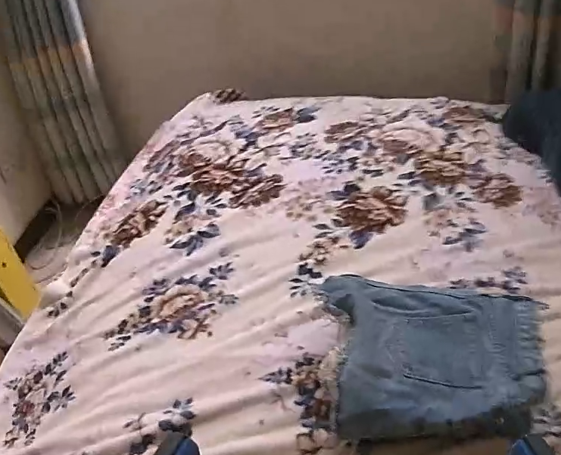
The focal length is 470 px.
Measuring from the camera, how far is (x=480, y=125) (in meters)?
1.30

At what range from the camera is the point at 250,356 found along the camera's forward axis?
2.474ft

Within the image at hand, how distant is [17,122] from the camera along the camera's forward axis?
1884mm

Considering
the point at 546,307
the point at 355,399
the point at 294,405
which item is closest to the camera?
the point at 355,399

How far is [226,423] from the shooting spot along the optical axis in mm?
658

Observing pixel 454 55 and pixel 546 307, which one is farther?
pixel 454 55

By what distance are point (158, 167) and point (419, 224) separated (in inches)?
30.63

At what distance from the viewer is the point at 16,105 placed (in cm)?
185.5

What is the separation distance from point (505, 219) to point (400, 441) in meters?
0.60

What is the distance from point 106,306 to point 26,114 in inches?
57.10

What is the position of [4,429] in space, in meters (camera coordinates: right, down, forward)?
(-0.556, 0.355, 0.724)

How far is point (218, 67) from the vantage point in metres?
1.79

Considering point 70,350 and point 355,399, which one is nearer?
point 355,399

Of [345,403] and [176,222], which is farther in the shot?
[176,222]

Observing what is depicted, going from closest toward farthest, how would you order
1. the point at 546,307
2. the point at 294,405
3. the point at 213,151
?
1. the point at 294,405
2. the point at 546,307
3. the point at 213,151

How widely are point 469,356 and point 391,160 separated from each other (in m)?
0.70

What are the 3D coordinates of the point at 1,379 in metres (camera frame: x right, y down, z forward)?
(-0.615, 0.290, 0.833)

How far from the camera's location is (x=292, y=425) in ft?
2.11

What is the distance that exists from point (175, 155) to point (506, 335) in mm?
1069

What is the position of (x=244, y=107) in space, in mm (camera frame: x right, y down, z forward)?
(-128, -412, 1557)

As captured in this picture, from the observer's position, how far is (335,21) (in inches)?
62.54

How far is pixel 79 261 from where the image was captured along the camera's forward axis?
1081 mm

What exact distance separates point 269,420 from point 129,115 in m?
1.69
